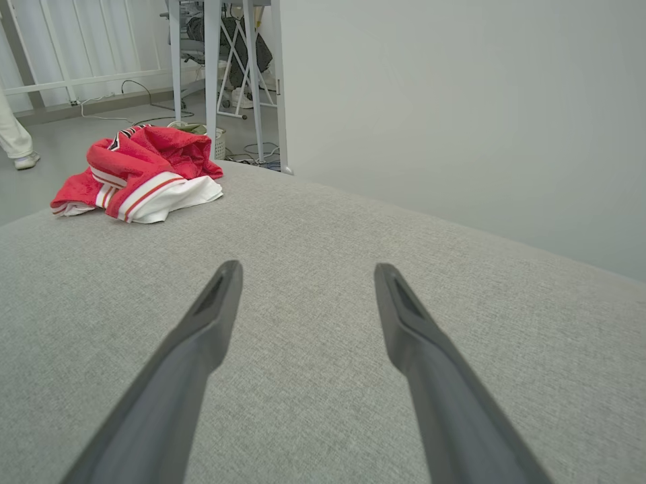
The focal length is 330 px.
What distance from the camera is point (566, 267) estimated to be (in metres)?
0.34

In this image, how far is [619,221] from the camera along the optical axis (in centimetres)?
47.7

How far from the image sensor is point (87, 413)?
195mm

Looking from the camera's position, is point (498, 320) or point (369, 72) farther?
point (369, 72)

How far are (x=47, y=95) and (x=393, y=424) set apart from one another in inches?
124.25

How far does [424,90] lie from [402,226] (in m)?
0.31

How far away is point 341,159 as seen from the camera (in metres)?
0.75

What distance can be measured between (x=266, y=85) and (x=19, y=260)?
104.76 inches

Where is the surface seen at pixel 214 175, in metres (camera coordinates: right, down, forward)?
(-0.170, -0.104, 0.501)

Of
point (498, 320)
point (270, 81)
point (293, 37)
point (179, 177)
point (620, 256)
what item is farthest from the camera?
point (270, 81)

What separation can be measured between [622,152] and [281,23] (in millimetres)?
639

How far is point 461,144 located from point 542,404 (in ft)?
1.51

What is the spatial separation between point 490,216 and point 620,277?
262 millimetres

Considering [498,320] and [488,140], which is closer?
[498,320]

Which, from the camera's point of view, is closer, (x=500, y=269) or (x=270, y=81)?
(x=500, y=269)

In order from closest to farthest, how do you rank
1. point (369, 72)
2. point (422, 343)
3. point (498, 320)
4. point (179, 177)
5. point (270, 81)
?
point (422, 343)
point (498, 320)
point (179, 177)
point (369, 72)
point (270, 81)

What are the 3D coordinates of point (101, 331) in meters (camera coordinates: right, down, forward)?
(-0.177, 0.072, 0.246)

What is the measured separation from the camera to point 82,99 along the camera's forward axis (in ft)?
7.87

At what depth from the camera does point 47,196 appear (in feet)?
4.16

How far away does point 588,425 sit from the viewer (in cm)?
19.5

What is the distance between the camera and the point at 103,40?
7.739 ft

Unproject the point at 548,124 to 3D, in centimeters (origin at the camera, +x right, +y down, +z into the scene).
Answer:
(31.7, -16.7, 48.2)

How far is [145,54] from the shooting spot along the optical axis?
260.8 cm
